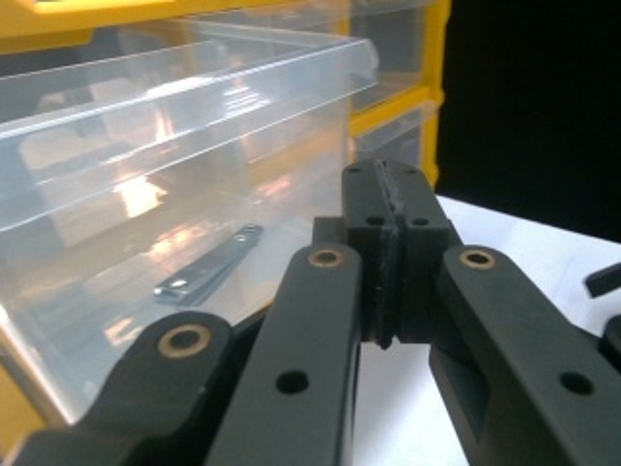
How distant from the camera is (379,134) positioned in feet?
1.093

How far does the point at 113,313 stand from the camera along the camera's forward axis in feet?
0.695

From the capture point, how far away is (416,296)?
91 mm

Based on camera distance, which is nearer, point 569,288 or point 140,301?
point 140,301

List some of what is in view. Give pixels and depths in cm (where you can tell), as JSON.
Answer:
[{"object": "clear drawer", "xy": [142, 183]}, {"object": "small flat metal strip", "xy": [208, 274], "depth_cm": 25.1}]

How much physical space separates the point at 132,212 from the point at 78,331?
0.191 feet

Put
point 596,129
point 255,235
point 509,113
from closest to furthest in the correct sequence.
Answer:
point 255,235, point 596,129, point 509,113

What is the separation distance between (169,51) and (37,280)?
0.361 feet

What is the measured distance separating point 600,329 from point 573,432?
0.439 meters

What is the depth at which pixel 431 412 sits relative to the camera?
337 millimetres

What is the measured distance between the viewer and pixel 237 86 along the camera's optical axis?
0.100m

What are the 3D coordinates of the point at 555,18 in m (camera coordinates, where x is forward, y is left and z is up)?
(0.925, -0.572, 0.501)

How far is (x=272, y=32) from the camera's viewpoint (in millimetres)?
160

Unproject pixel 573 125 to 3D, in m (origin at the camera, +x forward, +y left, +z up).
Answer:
(0.985, -0.654, 0.268)

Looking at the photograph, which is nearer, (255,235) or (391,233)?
(391,233)

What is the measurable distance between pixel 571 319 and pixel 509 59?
2.764 ft

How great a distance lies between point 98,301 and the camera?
20.3 centimetres

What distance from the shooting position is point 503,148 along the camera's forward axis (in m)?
1.114
